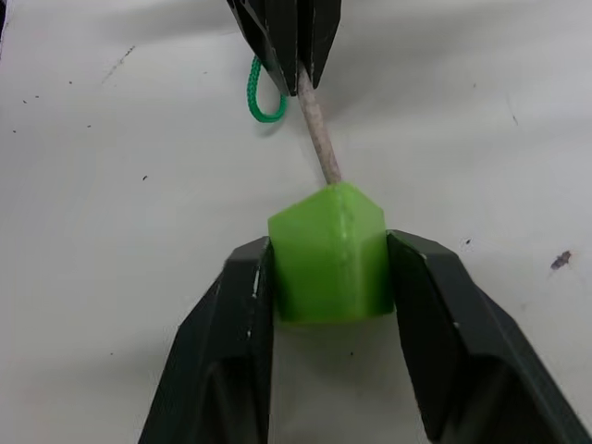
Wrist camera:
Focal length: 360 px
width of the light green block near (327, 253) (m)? 0.028
